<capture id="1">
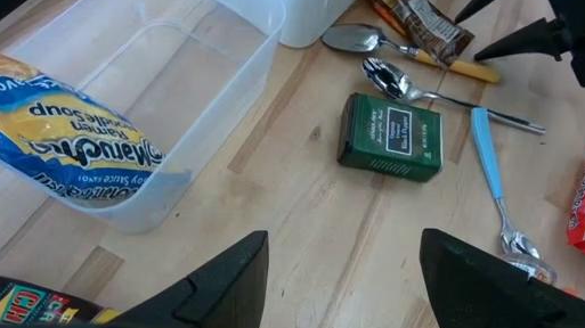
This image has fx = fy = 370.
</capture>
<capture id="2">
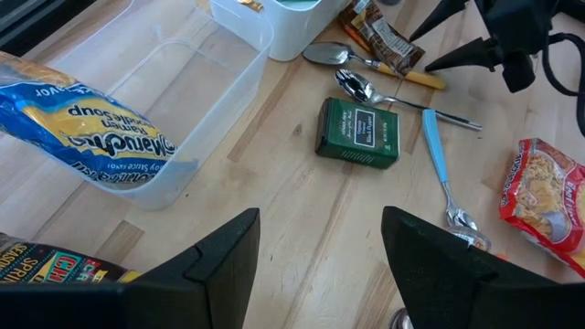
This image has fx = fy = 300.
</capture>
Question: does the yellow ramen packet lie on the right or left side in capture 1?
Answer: Left.

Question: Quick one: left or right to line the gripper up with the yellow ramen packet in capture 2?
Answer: Left.

